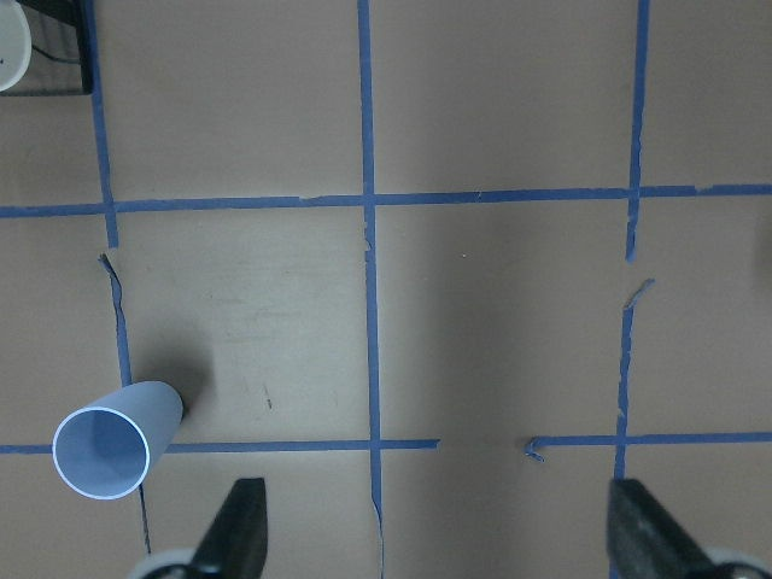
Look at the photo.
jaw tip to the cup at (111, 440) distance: 44.8 cm
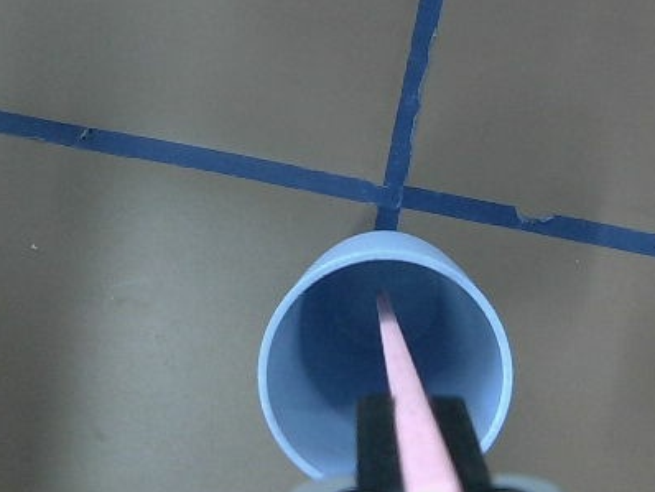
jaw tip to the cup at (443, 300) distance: 16.7 cm
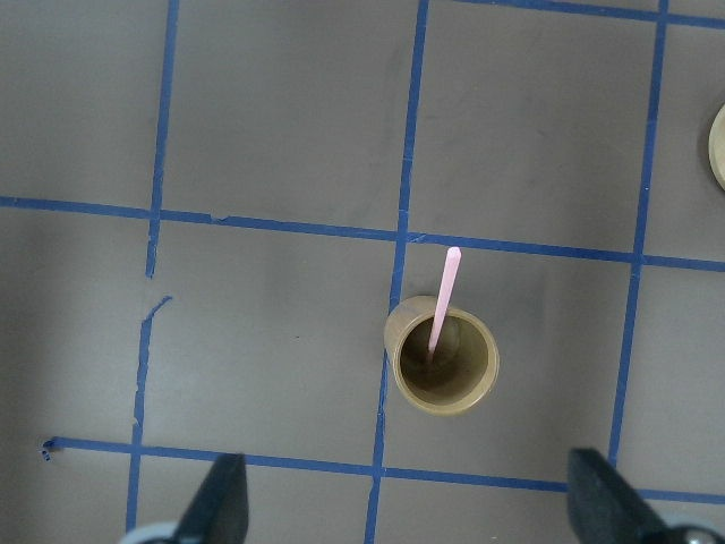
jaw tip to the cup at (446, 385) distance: 30.9 cm
